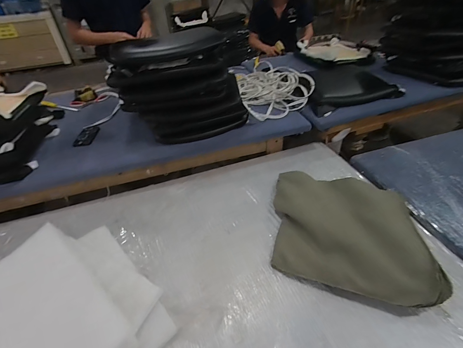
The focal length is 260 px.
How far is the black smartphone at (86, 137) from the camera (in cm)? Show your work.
Edge pixels: (72, 146), (99, 127)
Actual size across the view ≈ 15.8 cm
Size in the image = sqrt((99 - 72)^2 + (146 - 127)^2) = 33 px
Distance = focal length * actual size / size in the image = 260 * 15.8 / 33 = 124.5 cm
